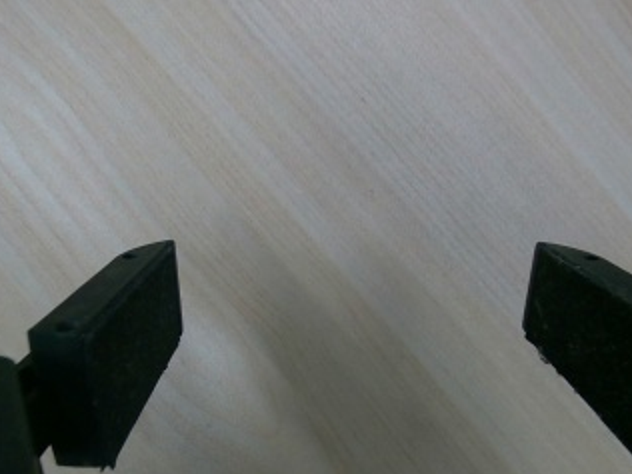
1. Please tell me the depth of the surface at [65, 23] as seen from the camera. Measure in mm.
~131 mm
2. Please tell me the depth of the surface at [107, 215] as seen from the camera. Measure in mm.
~132 mm
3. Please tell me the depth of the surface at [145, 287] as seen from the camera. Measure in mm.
~79 mm
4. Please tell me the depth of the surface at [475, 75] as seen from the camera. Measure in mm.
~138 mm
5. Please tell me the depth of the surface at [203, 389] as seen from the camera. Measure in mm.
~135 mm
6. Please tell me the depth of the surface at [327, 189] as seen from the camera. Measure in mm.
~136 mm
